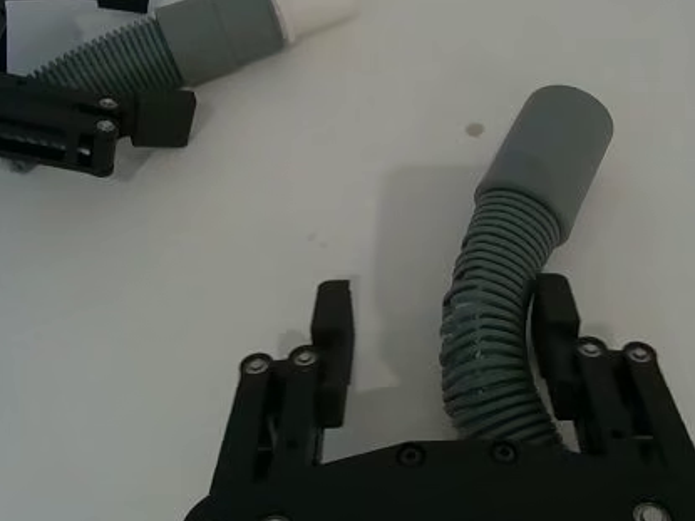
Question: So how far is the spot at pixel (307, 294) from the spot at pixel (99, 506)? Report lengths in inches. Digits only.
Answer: 3.2

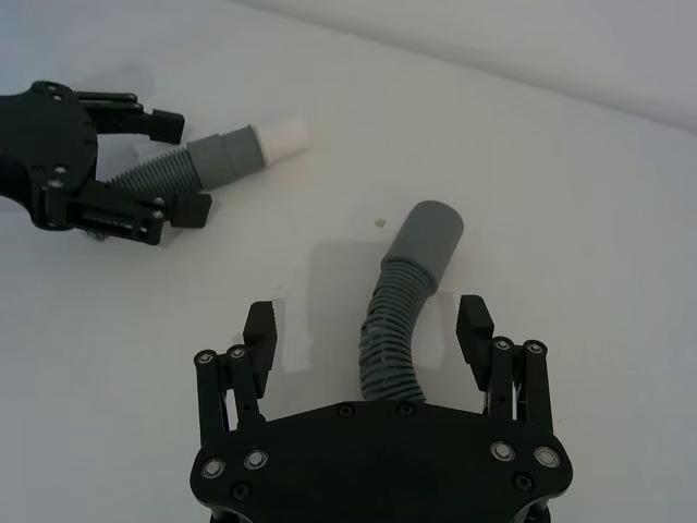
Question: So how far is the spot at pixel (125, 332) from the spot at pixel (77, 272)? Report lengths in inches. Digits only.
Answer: 2.1

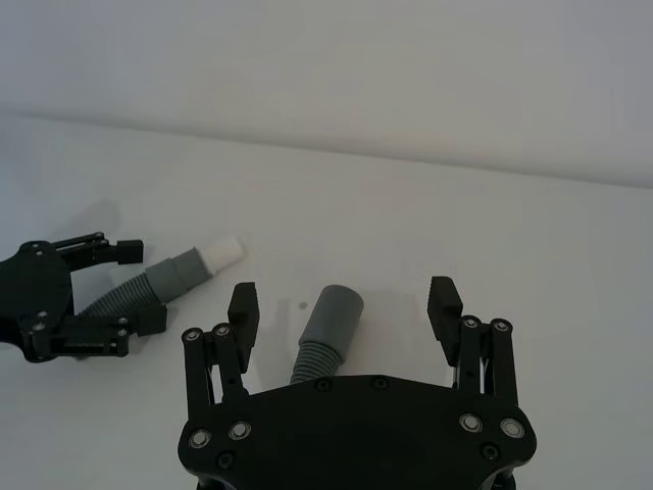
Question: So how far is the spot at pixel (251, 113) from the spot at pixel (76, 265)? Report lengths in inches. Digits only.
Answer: 9.7

